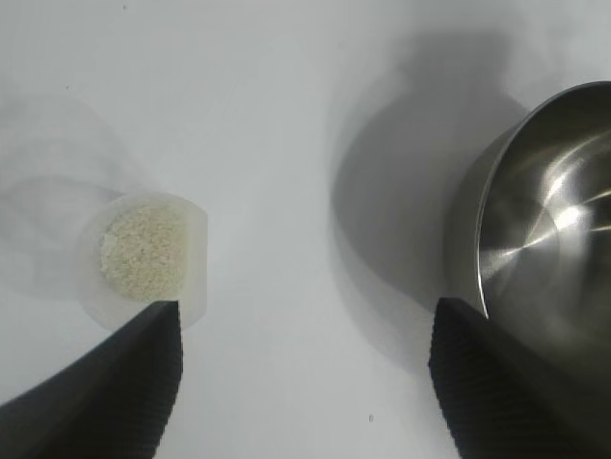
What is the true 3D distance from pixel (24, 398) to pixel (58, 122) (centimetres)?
Roughly 26 cm.
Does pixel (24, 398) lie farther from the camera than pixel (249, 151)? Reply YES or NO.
NO.
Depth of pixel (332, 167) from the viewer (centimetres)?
Roughly 35 cm.
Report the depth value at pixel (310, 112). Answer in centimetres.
Roughly 34 cm.
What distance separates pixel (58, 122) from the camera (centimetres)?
Roughly 30 cm.
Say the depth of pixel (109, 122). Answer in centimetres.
Roughly 31 cm.
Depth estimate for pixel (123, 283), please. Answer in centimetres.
Roughly 30 cm.
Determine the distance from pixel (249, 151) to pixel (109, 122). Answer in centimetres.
Roughly 9 cm.
